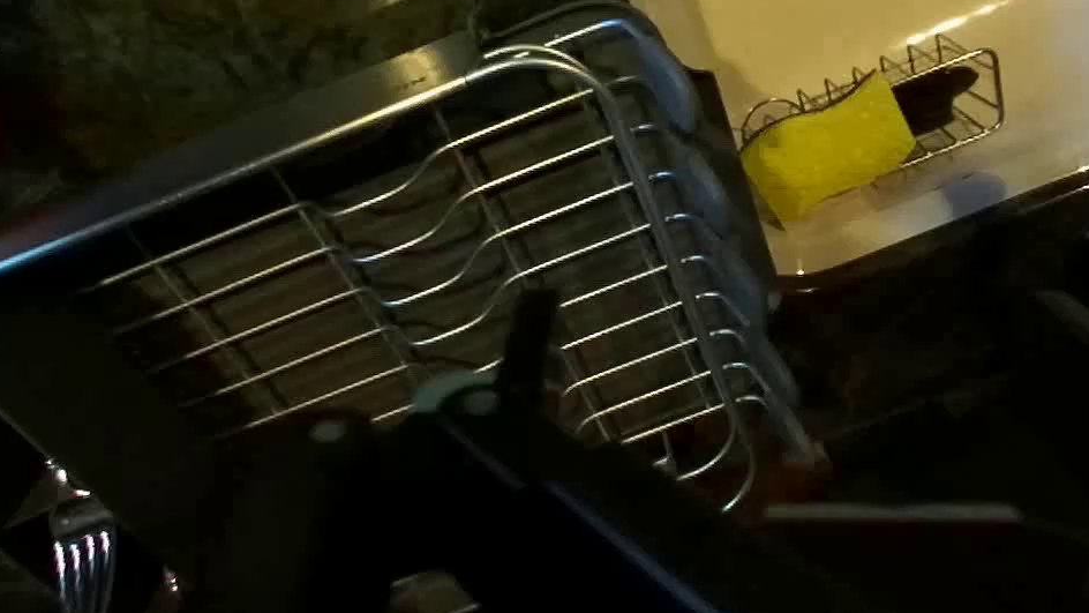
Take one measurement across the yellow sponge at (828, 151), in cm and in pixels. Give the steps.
Actual size ≈ 6.7 cm
Opposite edges: (809, 112), (848, 190)
Apparent size = √((848 − 809)² + (190 − 112)²) = 87 px
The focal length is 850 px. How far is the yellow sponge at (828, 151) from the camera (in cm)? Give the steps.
Distance from the camera = focal length × actual size / apparent size = 850 × 6.7 / 87 = 65.5 cm
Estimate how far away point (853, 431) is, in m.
0.679
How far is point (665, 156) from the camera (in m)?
0.430
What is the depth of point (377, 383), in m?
0.523
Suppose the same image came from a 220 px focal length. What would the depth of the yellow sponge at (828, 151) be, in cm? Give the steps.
Distance from the camera = focal length × actual size / apparent size = 220 × 6.7 / 87 = 16.9 cm
